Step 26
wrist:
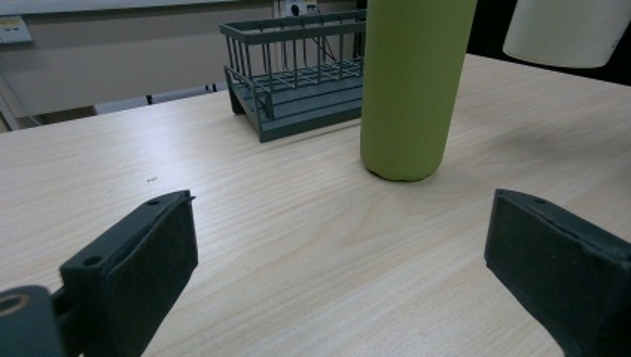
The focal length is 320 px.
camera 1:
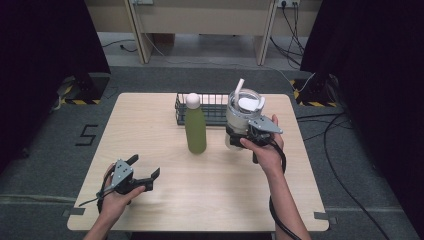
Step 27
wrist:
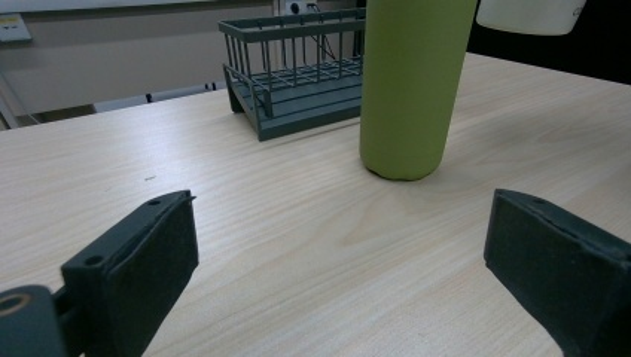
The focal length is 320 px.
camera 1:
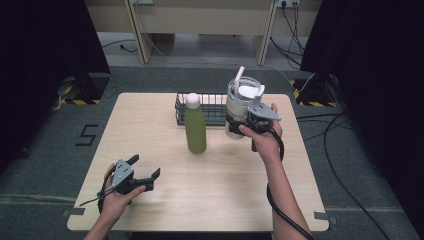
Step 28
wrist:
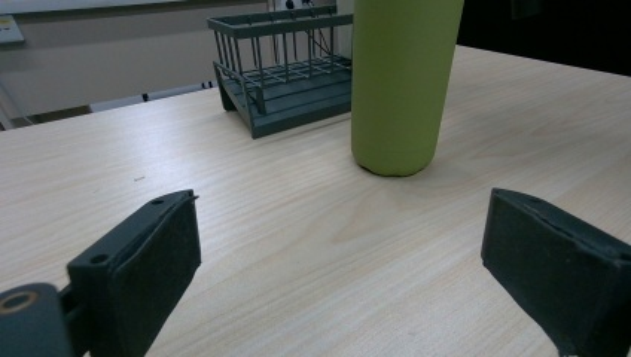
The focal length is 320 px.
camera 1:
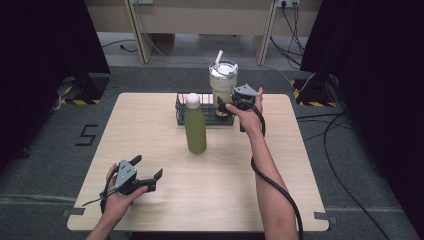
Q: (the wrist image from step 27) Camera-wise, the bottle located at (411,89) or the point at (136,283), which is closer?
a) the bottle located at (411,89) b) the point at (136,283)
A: b
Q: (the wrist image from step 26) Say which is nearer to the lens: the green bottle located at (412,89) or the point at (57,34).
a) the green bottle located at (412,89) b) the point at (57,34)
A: a
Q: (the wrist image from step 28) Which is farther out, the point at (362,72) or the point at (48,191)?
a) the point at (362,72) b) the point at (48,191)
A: b
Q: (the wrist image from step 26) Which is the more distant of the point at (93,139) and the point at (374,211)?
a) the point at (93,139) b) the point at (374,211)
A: a
